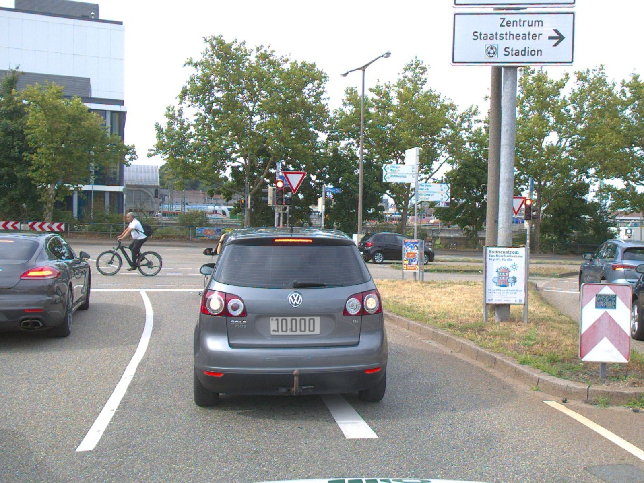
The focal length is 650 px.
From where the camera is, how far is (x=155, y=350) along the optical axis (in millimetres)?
8409

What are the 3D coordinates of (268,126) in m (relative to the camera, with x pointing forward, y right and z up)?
(40.78, -3.32, 6.82)

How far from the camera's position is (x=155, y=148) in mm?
42636

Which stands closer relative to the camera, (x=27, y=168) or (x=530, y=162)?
(x=27, y=168)

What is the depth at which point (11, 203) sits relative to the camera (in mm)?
40998

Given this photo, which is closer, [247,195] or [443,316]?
[443,316]

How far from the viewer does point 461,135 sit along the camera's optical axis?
1941 inches

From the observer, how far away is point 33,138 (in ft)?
129

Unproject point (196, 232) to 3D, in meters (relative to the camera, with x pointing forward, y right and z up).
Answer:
(44.65, -8.55, 0.55)

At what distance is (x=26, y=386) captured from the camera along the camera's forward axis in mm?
6531

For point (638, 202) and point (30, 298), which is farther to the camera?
point (638, 202)

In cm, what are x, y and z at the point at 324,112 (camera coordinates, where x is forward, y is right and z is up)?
(4262, 18, 809)

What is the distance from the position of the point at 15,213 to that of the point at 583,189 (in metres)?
43.1

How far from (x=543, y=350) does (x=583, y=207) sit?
1942 inches

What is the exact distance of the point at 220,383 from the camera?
209 inches

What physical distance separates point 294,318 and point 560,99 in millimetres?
53968

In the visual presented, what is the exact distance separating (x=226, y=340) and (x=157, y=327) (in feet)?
17.8

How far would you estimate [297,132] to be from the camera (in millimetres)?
46416

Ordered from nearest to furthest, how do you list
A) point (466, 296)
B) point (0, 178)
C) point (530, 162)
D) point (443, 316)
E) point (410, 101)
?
point (443, 316)
point (466, 296)
point (0, 178)
point (410, 101)
point (530, 162)

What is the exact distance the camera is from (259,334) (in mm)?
5313

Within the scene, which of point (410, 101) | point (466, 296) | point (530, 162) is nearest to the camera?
point (466, 296)

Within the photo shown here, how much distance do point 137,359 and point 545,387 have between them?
4686 mm

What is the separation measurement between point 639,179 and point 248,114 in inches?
1347
